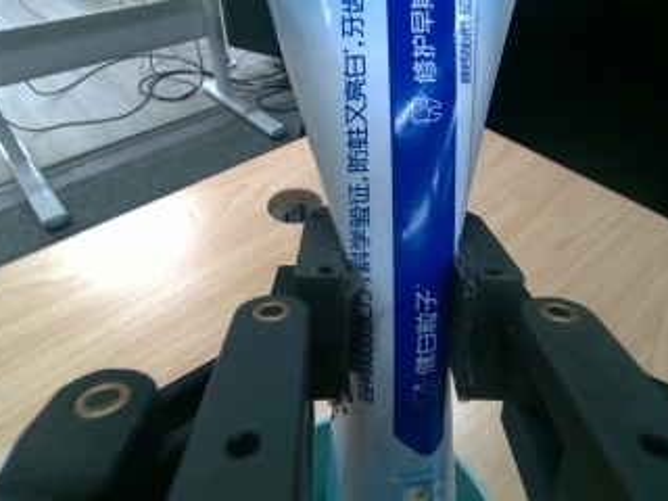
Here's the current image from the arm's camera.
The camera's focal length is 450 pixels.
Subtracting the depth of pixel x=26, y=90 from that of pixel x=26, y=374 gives -144.9 centimeters.
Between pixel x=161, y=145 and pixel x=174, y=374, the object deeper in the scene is pixel x=161, y=145.
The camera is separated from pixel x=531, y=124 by 68.4 centimeters.
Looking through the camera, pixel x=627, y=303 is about 32.8 centimeters away.
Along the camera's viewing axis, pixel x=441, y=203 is 8.6 centimeters out.
